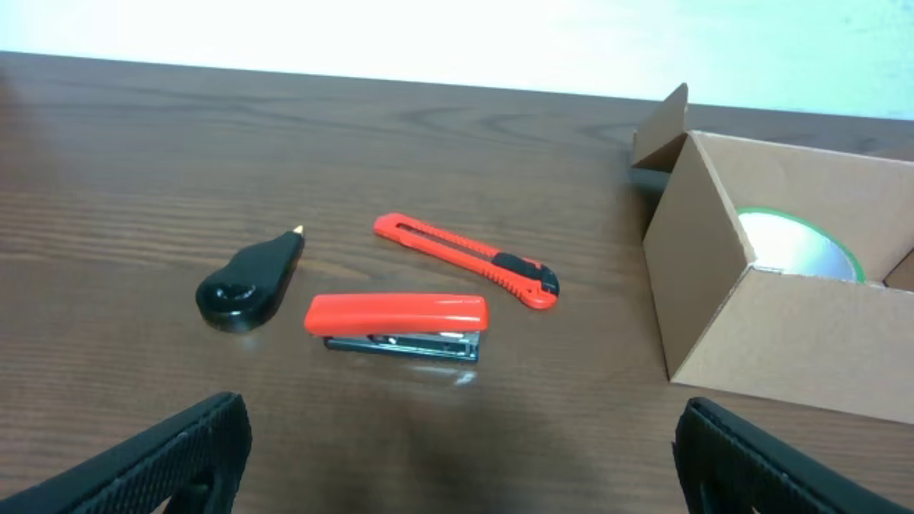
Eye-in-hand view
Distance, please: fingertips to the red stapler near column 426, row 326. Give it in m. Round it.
0.16 meters
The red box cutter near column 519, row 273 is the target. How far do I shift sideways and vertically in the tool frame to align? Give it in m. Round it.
right: 0.04 meters, then down: 0.08 meters
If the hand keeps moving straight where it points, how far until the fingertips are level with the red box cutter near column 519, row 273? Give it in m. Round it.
0.21 meters
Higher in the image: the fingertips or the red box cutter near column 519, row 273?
the red box cutter near column 519, row 273
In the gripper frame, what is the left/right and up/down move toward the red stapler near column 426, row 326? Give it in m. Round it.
left: 0.02 meters, then down: 0.07 meters
